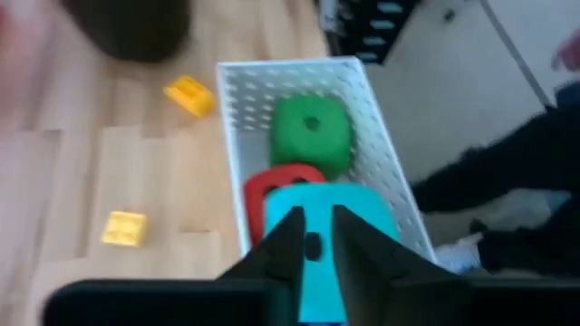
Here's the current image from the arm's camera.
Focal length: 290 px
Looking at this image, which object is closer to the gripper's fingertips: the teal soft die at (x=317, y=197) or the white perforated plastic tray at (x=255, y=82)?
the teal soft die

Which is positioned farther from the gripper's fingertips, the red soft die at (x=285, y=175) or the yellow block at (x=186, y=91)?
the yellow block

